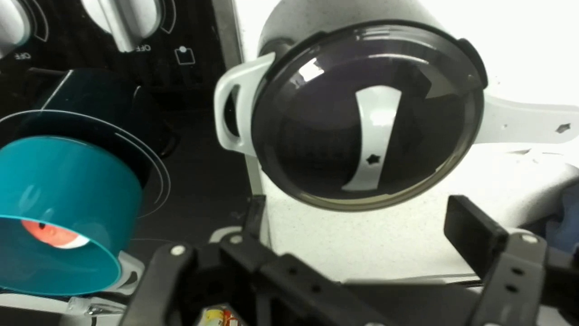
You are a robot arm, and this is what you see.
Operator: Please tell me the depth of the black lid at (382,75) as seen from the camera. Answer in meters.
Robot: 0.136 m.
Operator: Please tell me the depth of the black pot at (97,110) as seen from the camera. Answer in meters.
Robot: 0.243 m.
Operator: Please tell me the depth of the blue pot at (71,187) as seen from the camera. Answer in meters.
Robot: 0.223 m.
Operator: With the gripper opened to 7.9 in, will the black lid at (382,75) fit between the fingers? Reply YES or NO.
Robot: YES.
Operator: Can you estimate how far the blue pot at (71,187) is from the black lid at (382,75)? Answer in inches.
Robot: 8.3 in.
